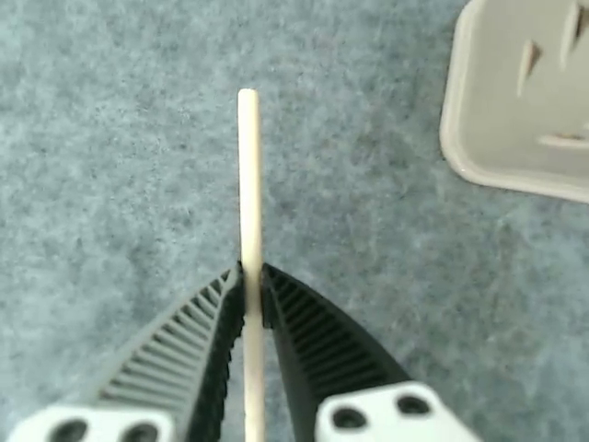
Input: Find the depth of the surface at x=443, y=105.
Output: 16 centimetres
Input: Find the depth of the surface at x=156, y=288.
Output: 14 centimetres
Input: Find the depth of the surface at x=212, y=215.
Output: 15 centimetres
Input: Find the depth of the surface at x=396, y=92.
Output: 16 centimetres
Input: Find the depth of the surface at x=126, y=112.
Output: 15 centimetres
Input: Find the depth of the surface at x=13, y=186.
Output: 15 centimetres
